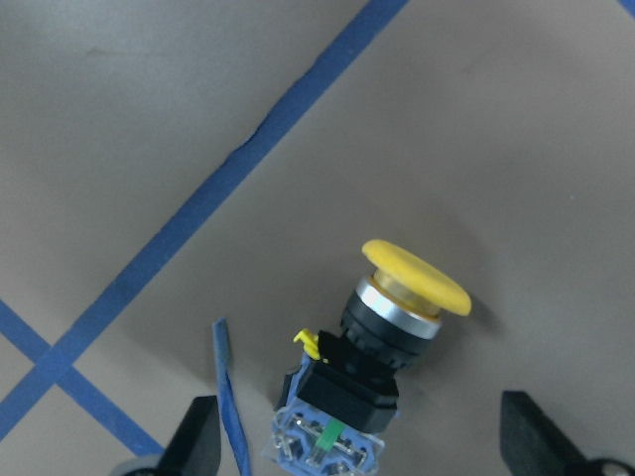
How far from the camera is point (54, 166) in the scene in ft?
0.555

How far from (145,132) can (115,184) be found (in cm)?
2.2

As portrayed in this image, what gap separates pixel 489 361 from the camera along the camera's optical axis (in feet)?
0.564

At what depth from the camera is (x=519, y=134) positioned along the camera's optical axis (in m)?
0.163

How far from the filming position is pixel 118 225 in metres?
0.171

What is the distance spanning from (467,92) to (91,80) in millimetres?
135

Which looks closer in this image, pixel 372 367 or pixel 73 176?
pixel 372 367

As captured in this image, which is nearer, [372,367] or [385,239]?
[372,367]

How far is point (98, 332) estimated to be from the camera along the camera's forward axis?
6.86 inches

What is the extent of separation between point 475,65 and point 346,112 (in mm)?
48

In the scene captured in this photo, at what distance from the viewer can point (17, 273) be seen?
0.173 metres

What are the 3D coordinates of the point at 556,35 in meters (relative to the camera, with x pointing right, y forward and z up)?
(0.082, 0.160, 0.071)

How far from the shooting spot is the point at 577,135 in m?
0.163

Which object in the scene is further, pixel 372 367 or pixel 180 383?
pixel 180 383

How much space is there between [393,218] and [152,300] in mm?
95

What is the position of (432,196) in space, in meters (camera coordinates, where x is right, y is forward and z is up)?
(0.040, 0.166, 0.015)

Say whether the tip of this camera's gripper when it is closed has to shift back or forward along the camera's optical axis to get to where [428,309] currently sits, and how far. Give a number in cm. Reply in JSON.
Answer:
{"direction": "back", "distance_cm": 2.0}

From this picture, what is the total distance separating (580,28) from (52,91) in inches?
7.49

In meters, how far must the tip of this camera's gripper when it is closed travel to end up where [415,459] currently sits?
0.040

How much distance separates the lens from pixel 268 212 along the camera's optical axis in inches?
6.63

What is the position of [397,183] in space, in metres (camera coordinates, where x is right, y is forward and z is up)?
(0.027, 0.166, 0.019)

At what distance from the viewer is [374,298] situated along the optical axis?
0.141 m

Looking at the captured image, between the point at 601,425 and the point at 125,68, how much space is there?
221mm

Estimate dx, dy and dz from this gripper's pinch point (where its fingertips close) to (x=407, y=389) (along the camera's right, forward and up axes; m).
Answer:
(0.020, 0.013, 0.001)

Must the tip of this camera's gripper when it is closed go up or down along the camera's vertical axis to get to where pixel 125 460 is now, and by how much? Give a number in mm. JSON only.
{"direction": "down", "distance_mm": 29}
